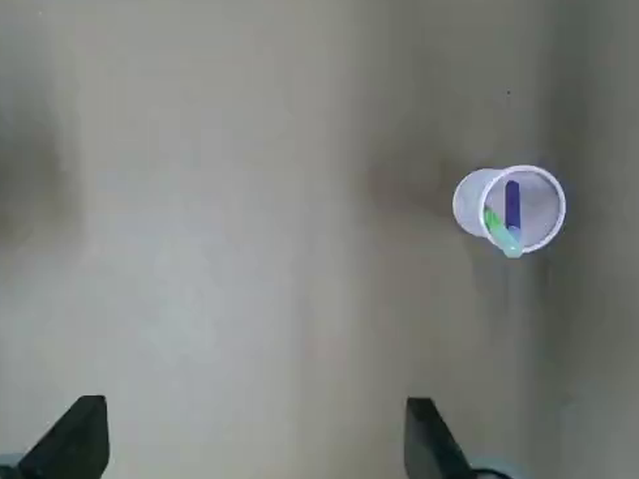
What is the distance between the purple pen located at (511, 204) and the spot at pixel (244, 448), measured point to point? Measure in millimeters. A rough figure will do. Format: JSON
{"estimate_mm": 453}
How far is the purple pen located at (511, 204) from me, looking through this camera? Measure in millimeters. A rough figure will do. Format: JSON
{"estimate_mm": 608}
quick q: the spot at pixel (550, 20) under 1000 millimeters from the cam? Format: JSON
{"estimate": true}
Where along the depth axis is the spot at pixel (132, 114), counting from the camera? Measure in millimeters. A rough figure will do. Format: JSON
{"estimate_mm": 582}
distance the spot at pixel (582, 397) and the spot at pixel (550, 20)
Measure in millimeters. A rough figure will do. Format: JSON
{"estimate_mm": 470}
